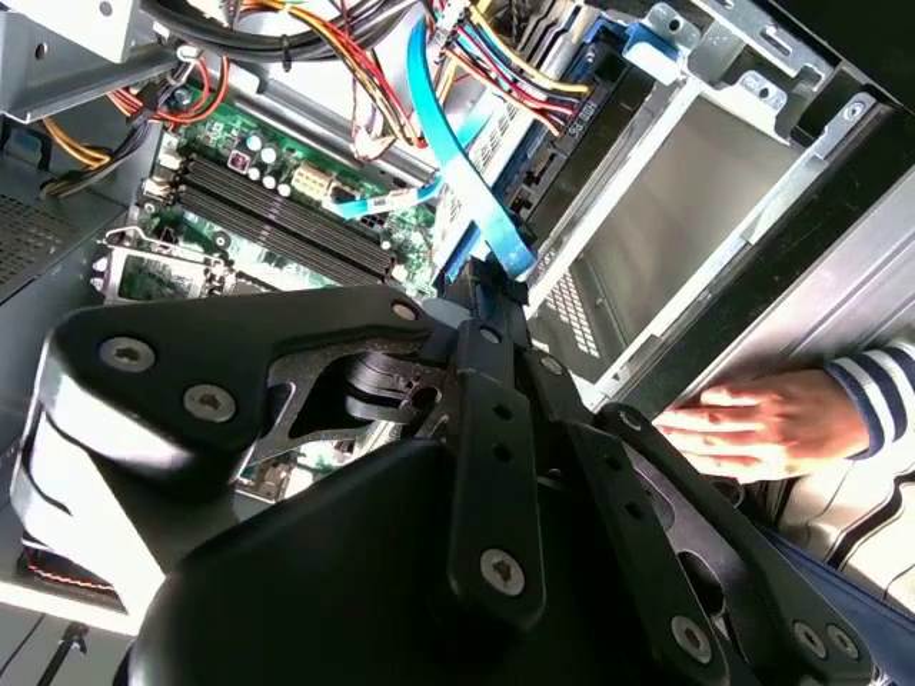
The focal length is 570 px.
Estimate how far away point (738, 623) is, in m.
0.091
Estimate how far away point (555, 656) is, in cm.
6.5
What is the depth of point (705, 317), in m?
0.199
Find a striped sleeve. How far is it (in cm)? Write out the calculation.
Pixel: (878, 378)
Edges: (869, 352), (898, 439)
Apparent size = sqrt((898 - 869)^2 + (439 - 352)^2) = 92 px
Physical size: about 6.3 cm
Depth = focal length * physical size / apparent size = 570 * 6.3 / 92 = 39.0 cm
